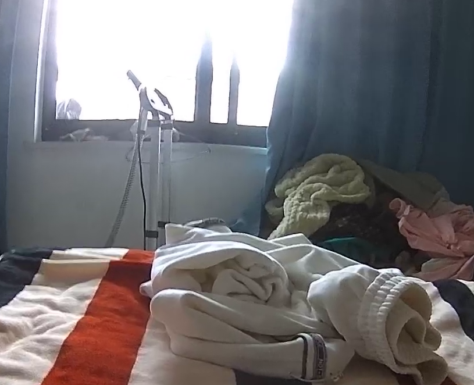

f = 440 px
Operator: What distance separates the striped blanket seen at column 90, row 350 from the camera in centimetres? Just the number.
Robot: 46
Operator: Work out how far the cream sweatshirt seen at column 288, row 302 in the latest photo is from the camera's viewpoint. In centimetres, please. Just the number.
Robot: 57
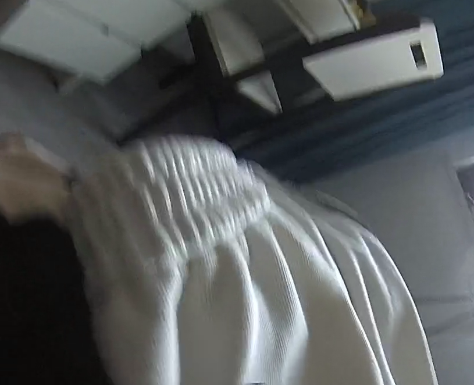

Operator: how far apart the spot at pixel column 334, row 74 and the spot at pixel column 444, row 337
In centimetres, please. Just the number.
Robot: 102
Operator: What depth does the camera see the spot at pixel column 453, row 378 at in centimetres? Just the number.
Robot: 142
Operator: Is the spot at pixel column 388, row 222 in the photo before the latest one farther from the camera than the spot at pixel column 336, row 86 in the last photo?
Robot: yes
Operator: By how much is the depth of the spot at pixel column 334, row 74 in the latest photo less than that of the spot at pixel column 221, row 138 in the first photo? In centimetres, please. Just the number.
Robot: 82
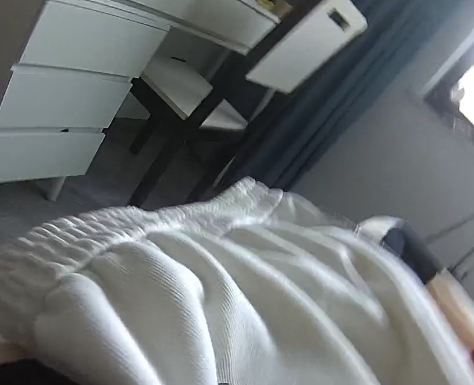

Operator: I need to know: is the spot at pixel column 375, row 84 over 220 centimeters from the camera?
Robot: no
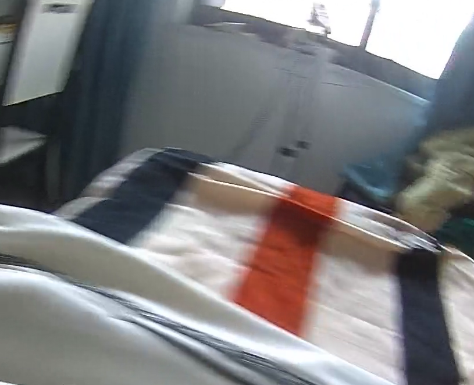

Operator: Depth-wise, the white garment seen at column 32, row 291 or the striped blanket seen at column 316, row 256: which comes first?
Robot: white garment
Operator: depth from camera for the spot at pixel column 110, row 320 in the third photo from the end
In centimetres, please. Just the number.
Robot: 14
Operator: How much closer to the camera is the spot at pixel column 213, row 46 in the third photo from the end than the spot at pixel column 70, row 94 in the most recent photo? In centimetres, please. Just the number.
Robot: 58
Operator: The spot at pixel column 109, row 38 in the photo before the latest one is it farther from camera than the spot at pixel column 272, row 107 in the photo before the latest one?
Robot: no
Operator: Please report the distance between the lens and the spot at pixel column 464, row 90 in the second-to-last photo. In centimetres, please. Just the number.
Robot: 169
